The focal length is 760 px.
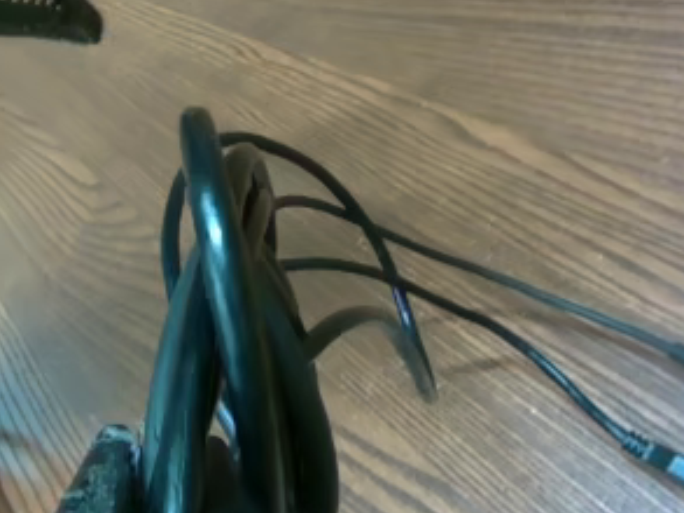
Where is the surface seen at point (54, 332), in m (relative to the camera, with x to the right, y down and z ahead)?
(-0.196, 0.053, 0.500)

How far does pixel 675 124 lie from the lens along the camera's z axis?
15.19 inches

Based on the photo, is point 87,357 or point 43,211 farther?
point 43,211

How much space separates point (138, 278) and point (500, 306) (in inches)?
9.32

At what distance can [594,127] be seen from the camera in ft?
1.33

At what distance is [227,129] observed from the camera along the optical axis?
536mm

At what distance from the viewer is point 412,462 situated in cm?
35.1

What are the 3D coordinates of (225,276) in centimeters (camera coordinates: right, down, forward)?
(-1.4, 0.2, 8.7)

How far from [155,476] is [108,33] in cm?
70.9

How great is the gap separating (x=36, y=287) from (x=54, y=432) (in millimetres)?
129

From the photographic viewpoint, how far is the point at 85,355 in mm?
474

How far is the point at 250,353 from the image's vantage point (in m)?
0.09

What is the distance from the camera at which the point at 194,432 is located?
0.08 m

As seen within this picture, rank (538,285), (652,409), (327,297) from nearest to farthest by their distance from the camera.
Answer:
(652,409) → (538,285) → (327,297)

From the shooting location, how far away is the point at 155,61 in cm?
63.4

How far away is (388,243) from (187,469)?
1.136ft

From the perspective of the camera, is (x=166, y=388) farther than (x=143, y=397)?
No

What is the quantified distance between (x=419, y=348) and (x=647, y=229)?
11.2 centimetres

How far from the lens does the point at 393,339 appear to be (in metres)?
0.39

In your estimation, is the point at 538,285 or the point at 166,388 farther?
the point at 538,285

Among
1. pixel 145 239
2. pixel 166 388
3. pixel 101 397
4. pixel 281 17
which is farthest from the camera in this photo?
pixel 281 17

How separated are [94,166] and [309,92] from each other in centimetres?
19.5

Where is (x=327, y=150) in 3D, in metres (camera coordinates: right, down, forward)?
(-0.010, -0.066, 0.478)
